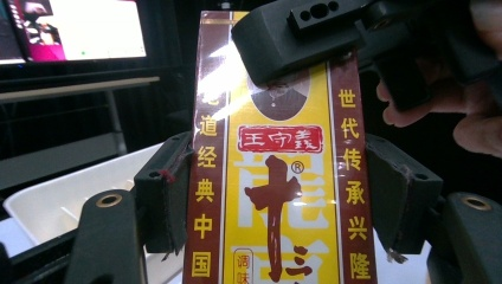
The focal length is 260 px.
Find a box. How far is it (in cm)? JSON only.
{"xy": [280, 226], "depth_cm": 7.1}
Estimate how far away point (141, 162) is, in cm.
35.0
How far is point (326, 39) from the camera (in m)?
0.09
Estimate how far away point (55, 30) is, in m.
1.32
